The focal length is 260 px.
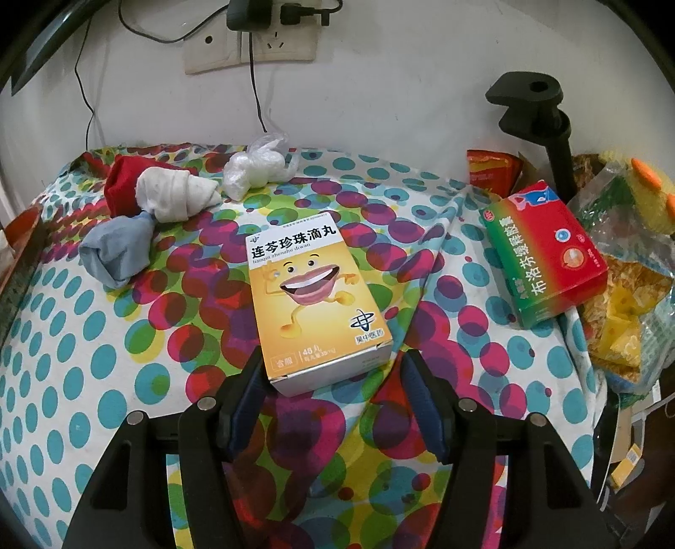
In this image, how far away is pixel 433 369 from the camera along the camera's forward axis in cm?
12.7

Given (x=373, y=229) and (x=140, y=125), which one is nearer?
(x=373, y=229)

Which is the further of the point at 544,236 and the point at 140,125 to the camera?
the point at 140,125

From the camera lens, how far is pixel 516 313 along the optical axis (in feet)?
0.503

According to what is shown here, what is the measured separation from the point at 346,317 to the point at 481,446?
2.74 inches

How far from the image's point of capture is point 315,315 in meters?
0.106

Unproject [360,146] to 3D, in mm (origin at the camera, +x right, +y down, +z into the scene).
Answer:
(28, -163, 272)

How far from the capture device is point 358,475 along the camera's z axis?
3.61 inches

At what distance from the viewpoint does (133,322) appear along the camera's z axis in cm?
12.8

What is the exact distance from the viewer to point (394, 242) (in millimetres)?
186

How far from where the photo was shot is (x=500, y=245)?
166mm

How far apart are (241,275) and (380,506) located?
15.0cm

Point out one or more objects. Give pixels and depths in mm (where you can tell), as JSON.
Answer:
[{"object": "white sock", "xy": [173, 199], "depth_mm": 164}, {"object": "red-green medicine box", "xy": [544, 254], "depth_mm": 134}, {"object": "red sock", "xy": [120, 182]}, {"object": "grey-blue sock", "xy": [116, 249], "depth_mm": 126}, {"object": "yellow medicine box", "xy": [312, 296], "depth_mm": 111}, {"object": "black clamp stand", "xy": [544, 123]}]

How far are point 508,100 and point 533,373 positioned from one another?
8.91 inches

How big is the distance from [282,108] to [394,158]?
0.146 meters

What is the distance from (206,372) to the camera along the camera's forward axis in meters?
0.116

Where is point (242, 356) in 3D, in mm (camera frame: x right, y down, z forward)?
(-48, 36, 125)
